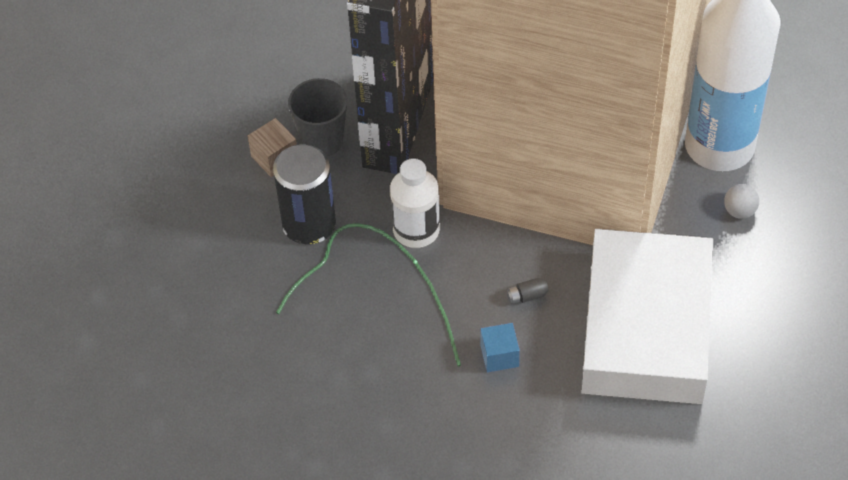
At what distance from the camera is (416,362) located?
216.0 cm

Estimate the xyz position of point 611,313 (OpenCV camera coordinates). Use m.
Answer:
(0.214, 0.084, 2.123)

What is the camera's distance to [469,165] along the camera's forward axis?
2.192m

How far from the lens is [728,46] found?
2111mm

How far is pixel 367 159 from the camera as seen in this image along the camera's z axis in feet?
7.551

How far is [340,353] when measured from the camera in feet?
7.117

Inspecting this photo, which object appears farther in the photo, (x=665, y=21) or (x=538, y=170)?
(x=538, y=170)

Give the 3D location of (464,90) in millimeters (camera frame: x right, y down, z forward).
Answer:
(45, -167, 2078)

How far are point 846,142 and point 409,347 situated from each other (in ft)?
2.025

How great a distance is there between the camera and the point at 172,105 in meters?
2.384

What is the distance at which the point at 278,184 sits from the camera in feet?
7.125

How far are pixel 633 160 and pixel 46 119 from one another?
778 millimetres

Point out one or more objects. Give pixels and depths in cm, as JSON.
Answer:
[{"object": "block", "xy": [269, 144], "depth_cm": 229.0}, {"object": "cup", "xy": [319, 113], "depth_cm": 233.9}]

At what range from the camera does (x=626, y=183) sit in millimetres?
2122

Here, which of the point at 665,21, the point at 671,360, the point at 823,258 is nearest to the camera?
the point at 665,21

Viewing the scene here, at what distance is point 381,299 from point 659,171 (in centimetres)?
36.1

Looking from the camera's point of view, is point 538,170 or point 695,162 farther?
point 695,162

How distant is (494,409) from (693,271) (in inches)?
11.09
